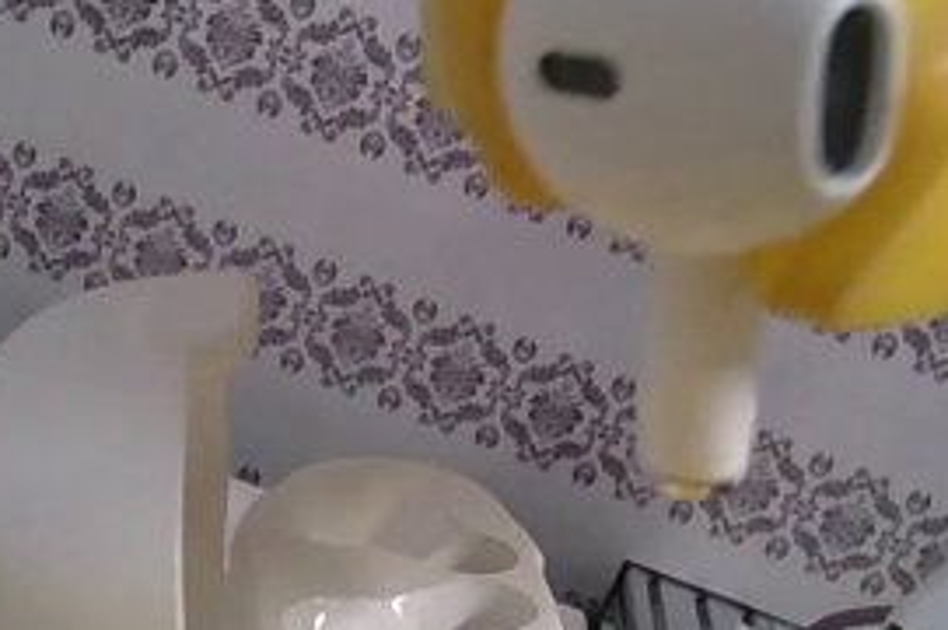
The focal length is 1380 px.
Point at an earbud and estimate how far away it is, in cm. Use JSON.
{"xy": [701, 43], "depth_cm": 5.0}
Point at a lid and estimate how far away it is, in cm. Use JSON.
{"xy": [78, 470], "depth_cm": 6.9}
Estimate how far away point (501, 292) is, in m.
0.758
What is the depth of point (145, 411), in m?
0.072
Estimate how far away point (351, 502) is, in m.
0.086
